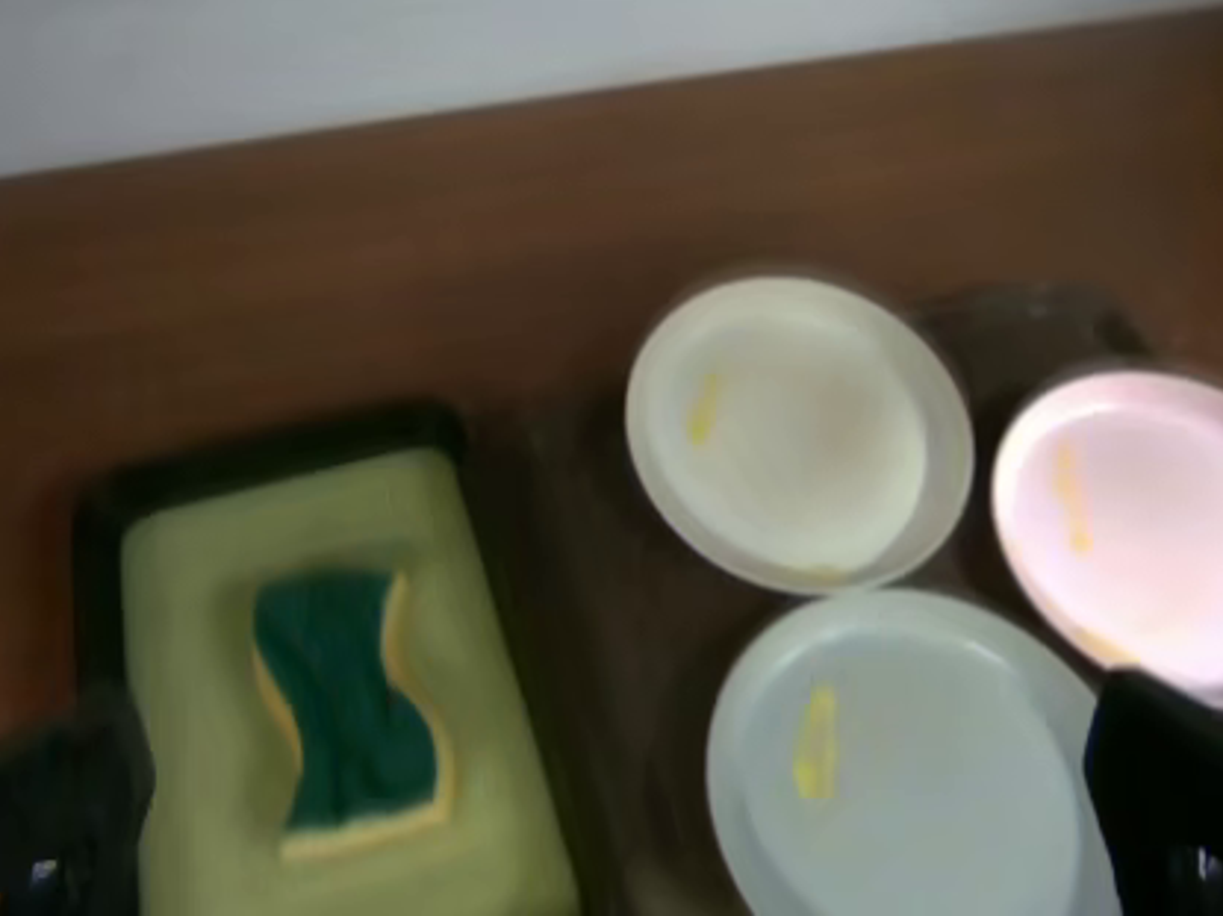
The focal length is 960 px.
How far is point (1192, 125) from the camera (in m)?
0.732
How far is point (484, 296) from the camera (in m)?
0.588
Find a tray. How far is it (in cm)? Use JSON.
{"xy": [638, 625], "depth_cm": 46.8}
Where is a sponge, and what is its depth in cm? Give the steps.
Location: (358, 723)
Edge pixels: (333, 570), (372, 847)
Apparent span = √((372 - 333)² + (847 - 570)²) = 280 px
Actual span ≈ 12.0 cm
Distance = focal length × actual span / apparent span = 960 × 12.0 / 280 = 41.1 cm
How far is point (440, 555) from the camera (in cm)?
48.1
